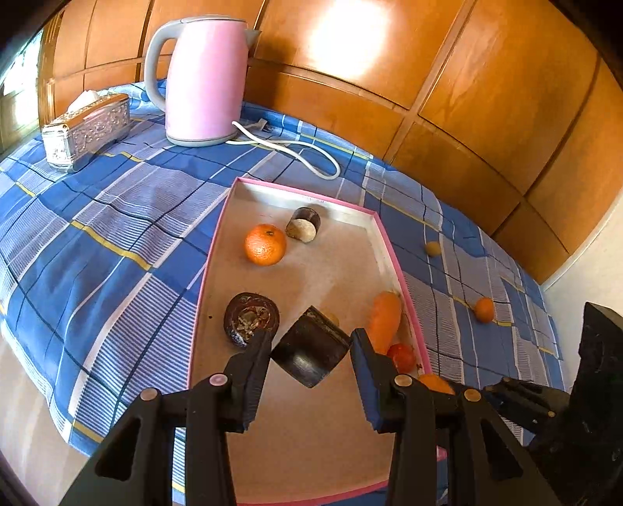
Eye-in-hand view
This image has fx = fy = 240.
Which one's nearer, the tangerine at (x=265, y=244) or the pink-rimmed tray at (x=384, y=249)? The tangerine is the nearer one.
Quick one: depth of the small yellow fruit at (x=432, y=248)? 34.7 centimetres or so.
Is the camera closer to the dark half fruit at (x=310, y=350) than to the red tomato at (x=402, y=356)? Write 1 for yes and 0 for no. 1
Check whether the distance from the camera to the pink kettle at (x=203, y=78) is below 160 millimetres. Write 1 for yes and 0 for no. 0
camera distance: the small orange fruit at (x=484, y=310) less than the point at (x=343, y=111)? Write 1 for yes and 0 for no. 1
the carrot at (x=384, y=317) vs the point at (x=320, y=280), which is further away The point at (x=320, y=280) is further.
